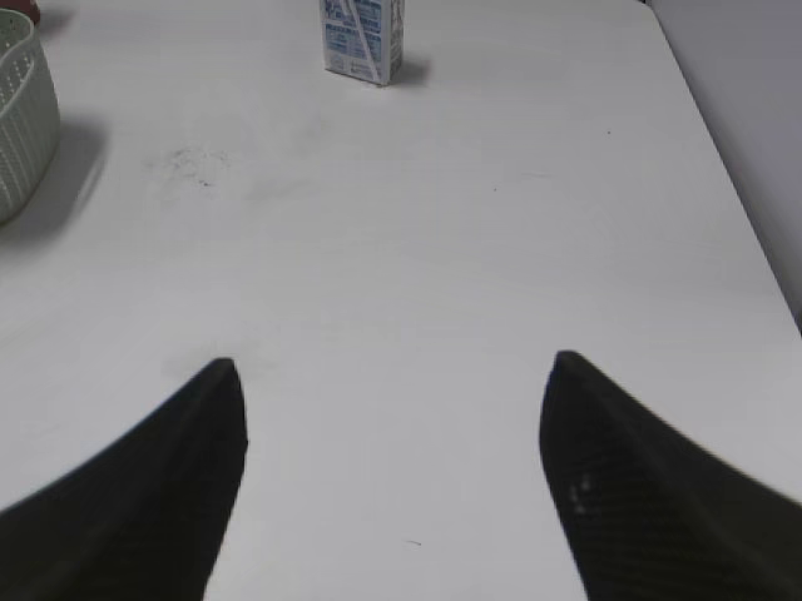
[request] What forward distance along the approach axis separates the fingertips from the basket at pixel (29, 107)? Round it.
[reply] 34 centimetres
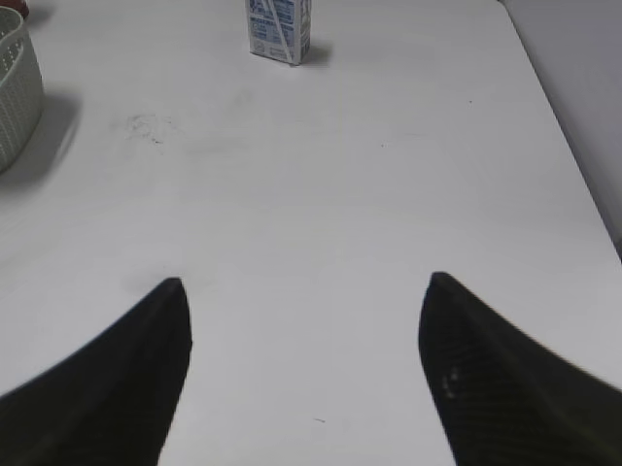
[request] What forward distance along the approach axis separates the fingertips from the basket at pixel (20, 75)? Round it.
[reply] 34 centimetres
